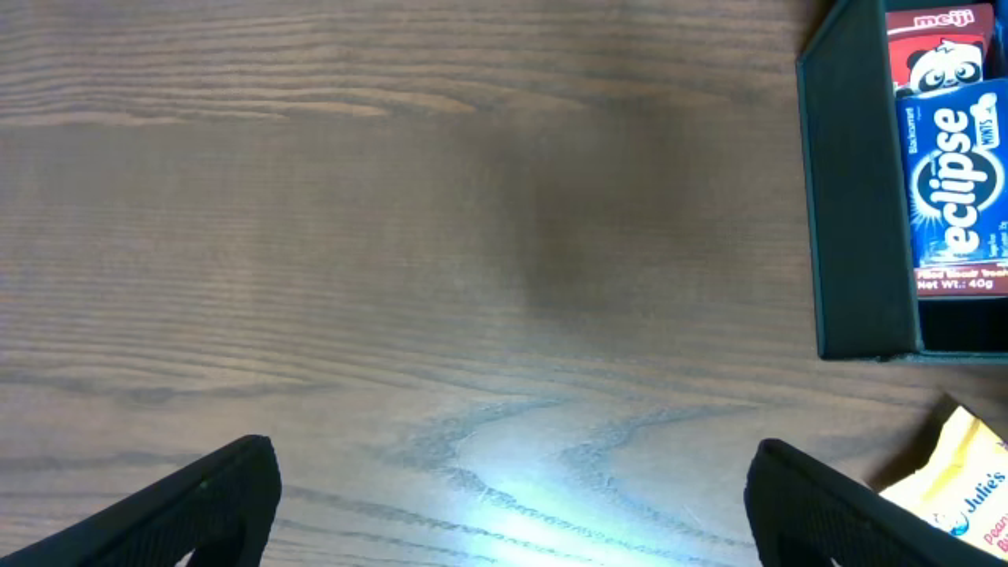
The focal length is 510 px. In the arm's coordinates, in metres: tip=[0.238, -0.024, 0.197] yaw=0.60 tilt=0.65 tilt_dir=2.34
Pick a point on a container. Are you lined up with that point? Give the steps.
Container: pixel (859, 189)
Where the gripper would land, going straight down: (551, 406)
Error right in the image ≈ 0.150 m
Error up in the image ≈ 0.106 m
Image right, in the arm's axes = (cos(yaw), sin(yaw)) = (cos(0.60), sin(0.60)) = (0.825, 0.565)
Image up, in the arm's axes = (-sin(yaw), cos(yaw)) = (-0.565, 0.825)
Move = error right × image right + error up × image up = 0.150 × (0.825, 0.565) + 0.106 × (-0.565, 0.825) = (0.064, 0.172) m
Target = tip + move = (0.238, -0.024) + (0.064, 0.172) = (0.302, 0.148) m
Length of the move = √(0.064² + 0.172²) = 0.184 m
Lined up (within 0.02 m)? 0.184 ≥ 0.02, so no
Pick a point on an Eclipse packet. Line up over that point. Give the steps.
Eclipse packet: pixel (961, 189)
Where the gripper would land, going straight down: (551, 406)
Error right in the image ≈ 0.177 m
Error up in the image ≈ 0.096 m
Image right, in the arm's axes = (cos(yaw), sin(yaw)) = (cos(0.60), sin(0.60)) = (0.825, 0.565)
Image up, in the arm's axes = (-sin(yaw), cos(yaw)) = (-0.565, 0.825)
Move = error right × image right + error up × image up = 0.177 × (0.825, 0.565) + 0.096 × (-0.565, 0.825) = (0.092, 0.179) m
Target = tip + move = (0.238, -0.024) + (0.092, 0.179) = (0.330, 0.155) m
Length of the move = √(0.092² + 0.179²) = 0.201 m
Lined up before the move (within 0.02 m)? 0.201 ≥ 0.02, so no
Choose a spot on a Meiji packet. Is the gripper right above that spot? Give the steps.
Meiji packet: pixel (944, 49)
Where the gripper would land, going straight down: (551, 406)
Error right in the image ≈ 0.188 m
Error up in the image ≈ 0.170 m
Image right, in the arm's axes = (cos(yaw), sin(yaw)) = (cos(0.60), sin(0.60)) = (0.825, 0.565)
Image up, in the arm's axes = (-sin(yaw), cos(yaw)) = (-0.565, 0.825)
Move = error right × image right + error up × image up = 0.188 × (0.825, 0.565) + 0.170 × (-0.565, 0.825) = (0.059, 0.246) m
Target = tip + move = (0.238, -0.024) + (0.059, 0.246) = (0.297, 0.222) m
Length of the move = √(0.059² + 0.246²) = 0.253 m
Lined up (within 0.02 m)? 0.253 ≥ 0.02, so no
